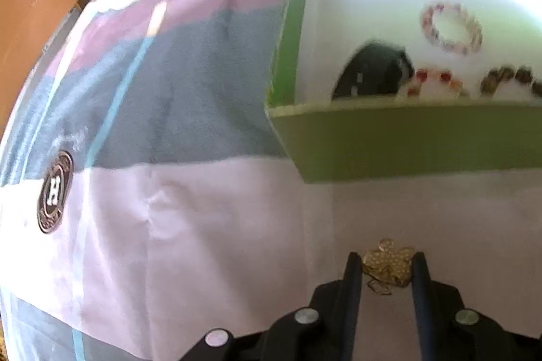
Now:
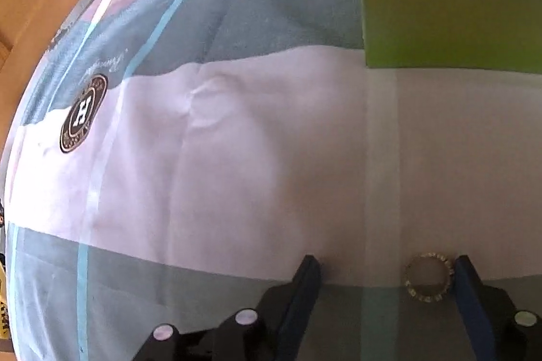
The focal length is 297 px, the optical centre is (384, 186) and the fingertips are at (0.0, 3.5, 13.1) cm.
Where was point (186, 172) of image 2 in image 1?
[155, 283]
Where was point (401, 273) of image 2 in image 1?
out of view
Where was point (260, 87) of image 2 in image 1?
[207, 201]
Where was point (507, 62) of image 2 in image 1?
[451, 167]
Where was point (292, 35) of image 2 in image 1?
[232, 141]
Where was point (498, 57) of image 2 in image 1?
[441, 163]
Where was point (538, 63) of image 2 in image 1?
[485, 163]
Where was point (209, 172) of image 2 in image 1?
[174, 287]
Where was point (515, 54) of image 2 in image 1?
[459, 159]
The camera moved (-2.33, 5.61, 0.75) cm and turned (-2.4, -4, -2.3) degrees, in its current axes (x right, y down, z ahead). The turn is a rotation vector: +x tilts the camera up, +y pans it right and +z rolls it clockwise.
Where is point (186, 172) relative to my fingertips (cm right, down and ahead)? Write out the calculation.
Match in image 1: (155, 283)
Lens distortion: too large to triangulate
Depth ≈ 13.8 cm
Right of the camera ≈ -11.0 cm
Down from the camera ≈ -0.8 cm
From the fingertips = (right, down, depth) − fingertips = (-11.0, -0.8, 13.8) − (0.0, 3.5, 13.1) = (-11.0, -4.3, 0.7) cm
Between the fingers? no
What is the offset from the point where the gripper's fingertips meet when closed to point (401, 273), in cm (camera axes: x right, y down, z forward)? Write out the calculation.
Match in image 1: out of view, so can't triangulate
Depth ≈ 12.2 cm
Right of the camera = (x − centre x) × depth ÷ focal length = (401 − 384) × 12.2 ÷ 297 = 0.7 cm
Down from the camera = (y − centre y) × depth ÷ focal length = (273 − 186) × 12.2 ÷ 297 = 3.6 cm
From the fingertips = (right, down, depth) − fingertips = (0.7, 3.6, 12.2) − (0.0, 3.5, 13.1) = (0.7, 0.1, -0.9) cm
Between the fingers? yes
